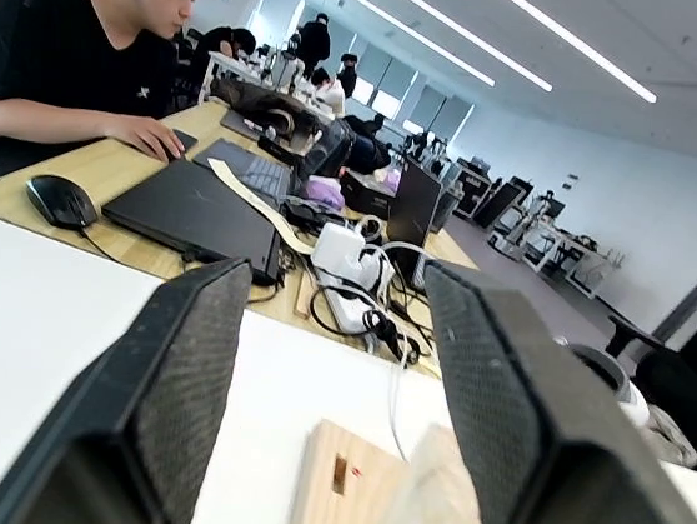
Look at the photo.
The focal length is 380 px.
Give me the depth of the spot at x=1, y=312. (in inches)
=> 13.7 inches.
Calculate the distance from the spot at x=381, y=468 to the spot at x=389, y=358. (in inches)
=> 9.5 inches.
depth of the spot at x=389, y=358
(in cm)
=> 61.5 centimeters.
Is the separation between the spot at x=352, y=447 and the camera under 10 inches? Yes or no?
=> No.
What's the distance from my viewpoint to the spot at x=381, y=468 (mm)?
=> 382 millimeters.
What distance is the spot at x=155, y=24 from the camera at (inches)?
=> 34.4 inches.
